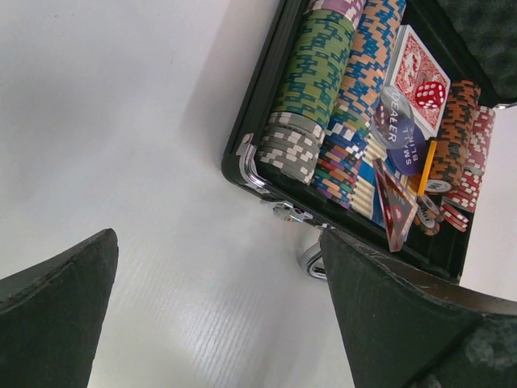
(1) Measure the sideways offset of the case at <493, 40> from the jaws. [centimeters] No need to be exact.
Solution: Maybe 25 cm right.
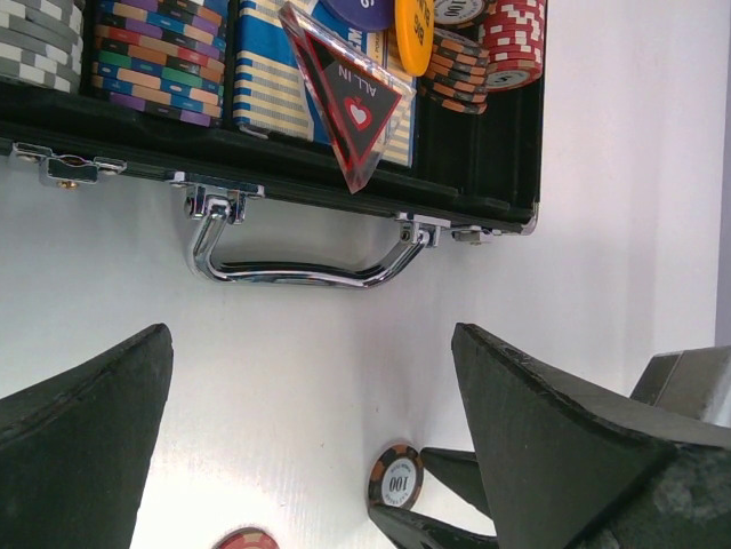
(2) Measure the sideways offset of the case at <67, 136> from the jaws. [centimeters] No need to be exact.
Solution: Maybe 7 cm left.
